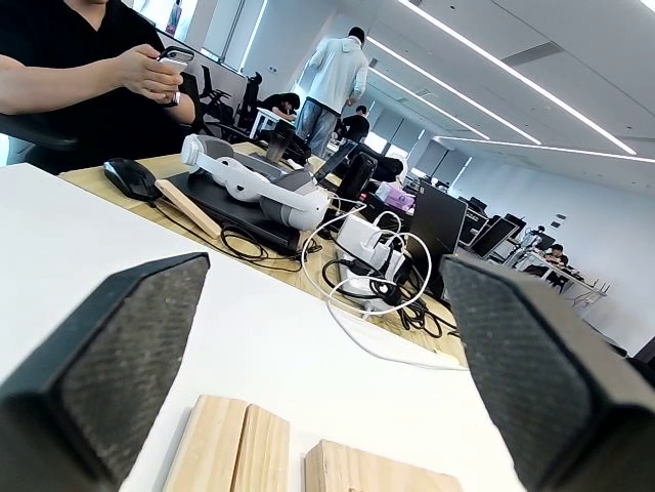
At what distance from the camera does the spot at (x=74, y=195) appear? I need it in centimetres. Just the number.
38.3

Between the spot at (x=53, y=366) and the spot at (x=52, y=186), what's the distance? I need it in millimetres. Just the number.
450

